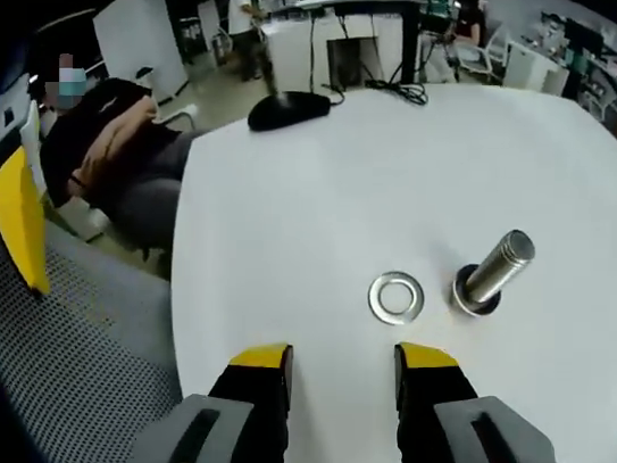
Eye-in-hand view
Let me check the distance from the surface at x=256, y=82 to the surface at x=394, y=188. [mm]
about 3381 millimeters
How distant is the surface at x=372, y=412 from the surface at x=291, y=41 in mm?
about 2028 millimeters
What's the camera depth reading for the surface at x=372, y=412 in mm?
about 105 millimeters
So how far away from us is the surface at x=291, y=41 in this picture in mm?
about 1409 millimeters
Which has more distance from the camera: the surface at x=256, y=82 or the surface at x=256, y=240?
the surface at x=256, y=82
